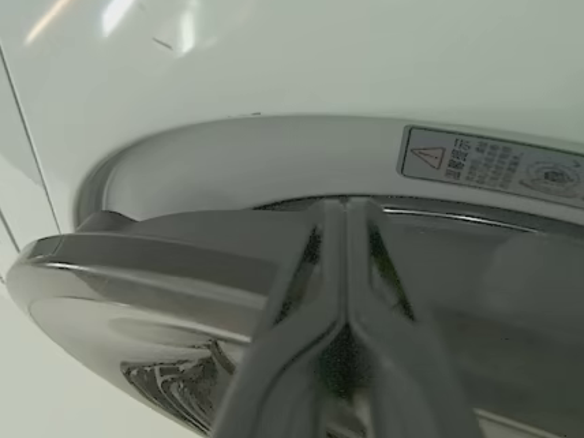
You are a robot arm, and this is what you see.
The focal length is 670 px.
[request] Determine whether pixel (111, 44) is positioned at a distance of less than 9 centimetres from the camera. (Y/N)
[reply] N
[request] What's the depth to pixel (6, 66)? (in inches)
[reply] 8.3 inches
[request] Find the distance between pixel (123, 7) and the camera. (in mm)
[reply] 158 millimetres
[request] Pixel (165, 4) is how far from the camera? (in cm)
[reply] 15.0 centimetres
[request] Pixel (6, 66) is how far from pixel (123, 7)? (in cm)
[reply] 7.1 centimetres
